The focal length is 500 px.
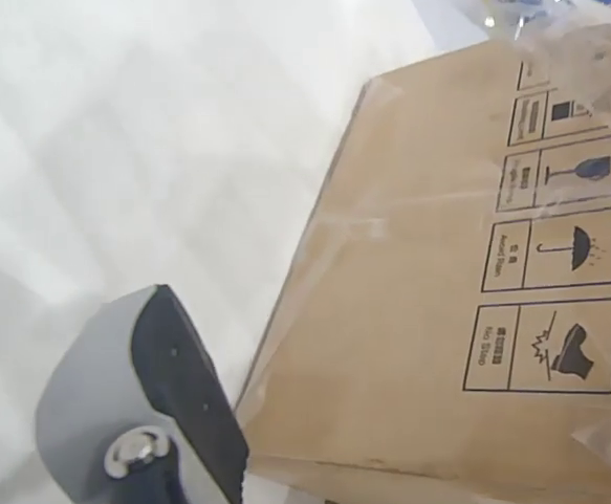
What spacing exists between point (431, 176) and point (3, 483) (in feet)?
0.650

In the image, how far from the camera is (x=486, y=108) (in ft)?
0.794

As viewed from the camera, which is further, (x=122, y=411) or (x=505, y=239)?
(x=505, y=239)

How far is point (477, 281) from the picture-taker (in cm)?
18.8

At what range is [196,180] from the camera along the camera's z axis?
22.8cm

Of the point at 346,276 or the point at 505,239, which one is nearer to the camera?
the point at 505,239

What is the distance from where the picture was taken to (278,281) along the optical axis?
0.255 m

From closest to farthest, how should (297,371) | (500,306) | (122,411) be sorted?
(122,411) < (500,306) < (297,371)

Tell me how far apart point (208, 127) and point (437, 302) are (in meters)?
0.124

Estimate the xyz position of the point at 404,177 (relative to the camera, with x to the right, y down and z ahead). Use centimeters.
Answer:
(4.9, -3.8, 25.3)

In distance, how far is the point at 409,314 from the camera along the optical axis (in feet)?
0.654

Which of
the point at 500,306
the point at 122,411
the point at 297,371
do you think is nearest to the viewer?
the point at 122,411

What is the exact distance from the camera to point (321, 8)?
30.4 cm

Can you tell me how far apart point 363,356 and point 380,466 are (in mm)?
48

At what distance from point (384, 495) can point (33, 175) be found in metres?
0.167

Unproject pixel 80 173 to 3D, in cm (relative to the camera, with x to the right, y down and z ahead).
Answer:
(-7.5, -2.6, 19.2)

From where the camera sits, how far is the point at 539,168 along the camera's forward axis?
199 mm

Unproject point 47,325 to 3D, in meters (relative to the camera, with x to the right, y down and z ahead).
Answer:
(-0.081, 0.024, 0.178)

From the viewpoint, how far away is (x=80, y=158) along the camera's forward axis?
0.193 m

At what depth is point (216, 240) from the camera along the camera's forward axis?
0.760 feet

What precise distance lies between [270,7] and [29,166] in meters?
0.150

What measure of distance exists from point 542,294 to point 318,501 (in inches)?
6.18
